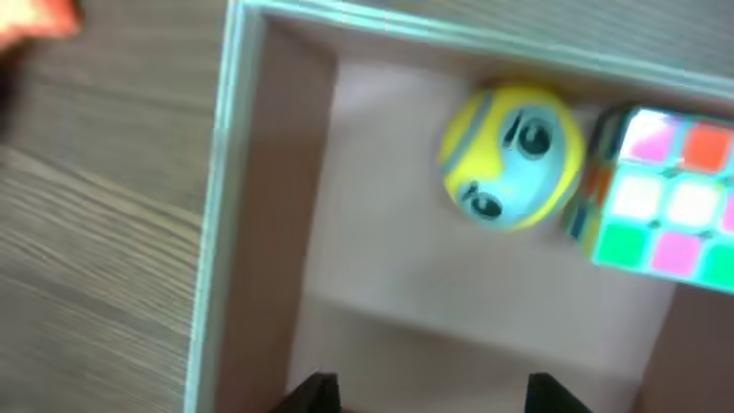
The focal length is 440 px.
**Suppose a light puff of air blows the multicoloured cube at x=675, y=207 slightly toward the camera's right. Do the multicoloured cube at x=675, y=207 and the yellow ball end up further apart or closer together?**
Further apart

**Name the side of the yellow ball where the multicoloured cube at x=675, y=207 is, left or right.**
Right

